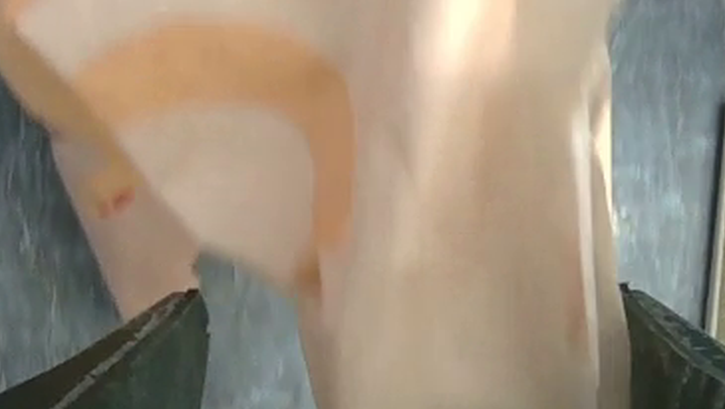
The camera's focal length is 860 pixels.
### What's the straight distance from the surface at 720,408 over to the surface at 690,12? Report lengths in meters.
0.245 m

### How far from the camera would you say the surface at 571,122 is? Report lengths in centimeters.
10.1 cm

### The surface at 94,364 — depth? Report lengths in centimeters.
11.0 cm

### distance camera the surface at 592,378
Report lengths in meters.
0.109 m

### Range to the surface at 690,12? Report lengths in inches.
12.1 in

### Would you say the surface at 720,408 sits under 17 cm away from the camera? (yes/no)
yes

